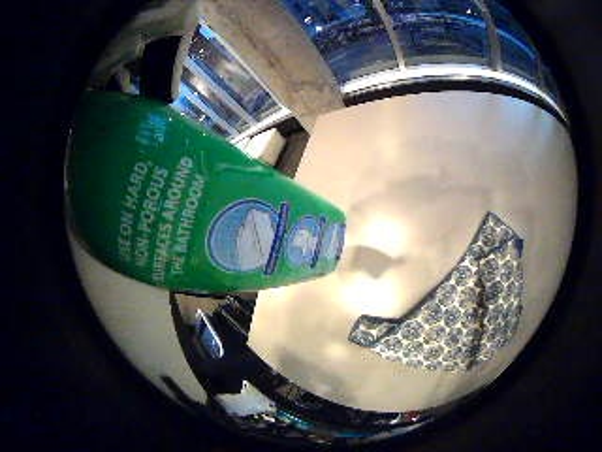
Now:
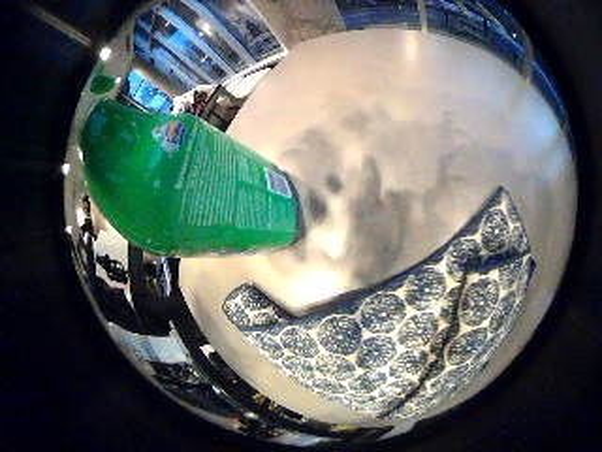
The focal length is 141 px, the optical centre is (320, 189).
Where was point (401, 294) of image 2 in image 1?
[452, 282]
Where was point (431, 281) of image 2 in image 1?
[464, 271]
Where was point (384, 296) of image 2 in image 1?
[445, 285]
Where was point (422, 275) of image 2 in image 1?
[459, 269]
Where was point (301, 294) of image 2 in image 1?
[401, 306]
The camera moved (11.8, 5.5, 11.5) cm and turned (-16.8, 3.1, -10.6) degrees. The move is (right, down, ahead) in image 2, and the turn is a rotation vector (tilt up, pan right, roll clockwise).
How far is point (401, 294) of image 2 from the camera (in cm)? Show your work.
Same point in image 1: (452, 282)
Lens distortion: too large to triangulate
Depth by eye ≈ 9.0 cm
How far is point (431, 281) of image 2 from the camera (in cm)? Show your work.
Same point in image 1: (464, 271)
Lens distortion: too large to triangulate
Depth by eye ≈ 8.3 cm
